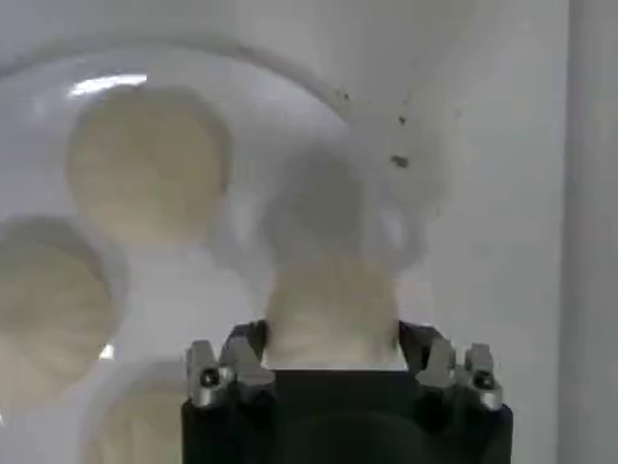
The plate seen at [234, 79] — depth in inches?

About 10.1 inches.

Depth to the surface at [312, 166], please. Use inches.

About 10.8 inches.

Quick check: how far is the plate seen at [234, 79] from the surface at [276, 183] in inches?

About 2.7 inches.

